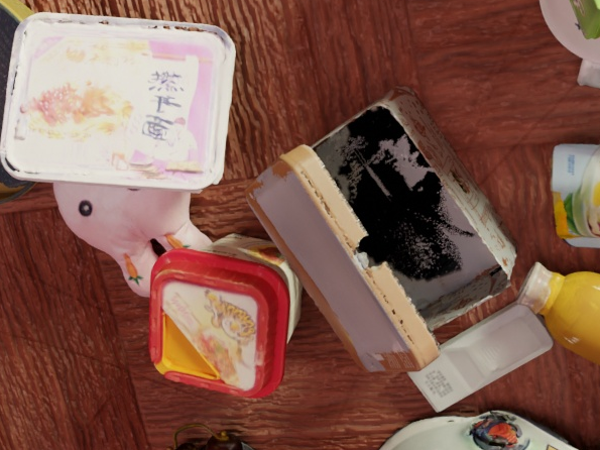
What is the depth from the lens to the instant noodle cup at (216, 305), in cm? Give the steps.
Edges: (234, 233), (235, 395)
Real size parallel to the image plane: about 13.5 cm
Apparent size = sqrt((235 - 234)^2 + (395 - 233)^2) = 162 px
Focal length: about 930 px
Distance from the camera = focal length * real size / apparent size = 930 * 13.5 / 162 = 77.5 cm
